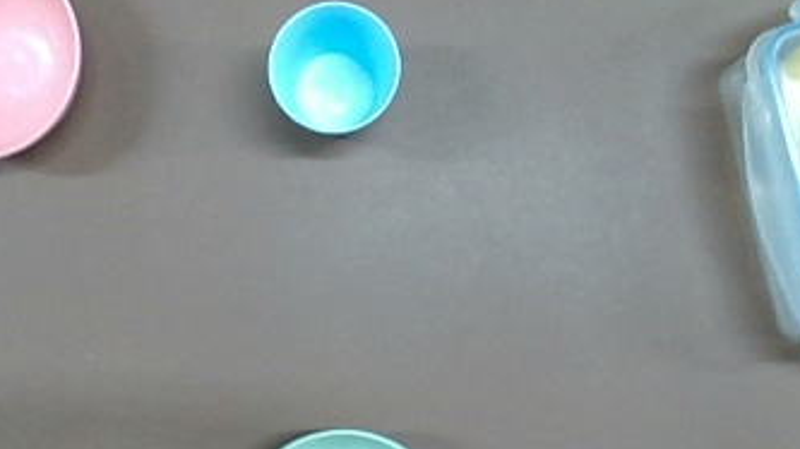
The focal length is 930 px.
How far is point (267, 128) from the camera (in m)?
0.623
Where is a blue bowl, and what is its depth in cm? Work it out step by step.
Position in the image: (335, 61)
Edge pixels: (335, 3), (335, 135)
Span in pixels = 135 - 3 = 132 px
True span ≈ 8.4 cm
Distance from the camera = focal length × true span / span in pixels = 930 × 8.4 / 132 = 59.2 cm
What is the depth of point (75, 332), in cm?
63.9
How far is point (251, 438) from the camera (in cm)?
63.6
